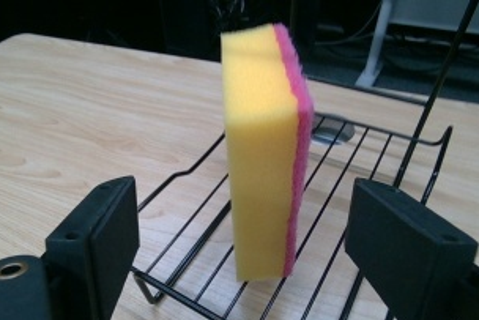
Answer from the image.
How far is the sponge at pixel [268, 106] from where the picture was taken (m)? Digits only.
0.112

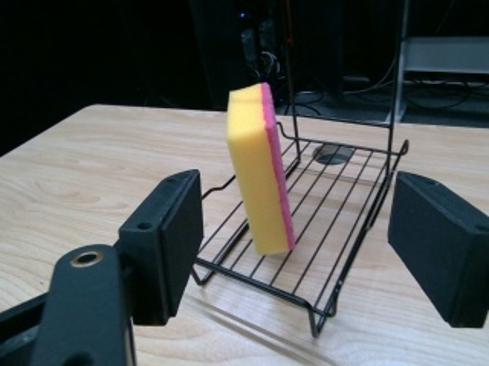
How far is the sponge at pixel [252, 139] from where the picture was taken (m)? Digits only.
0.193

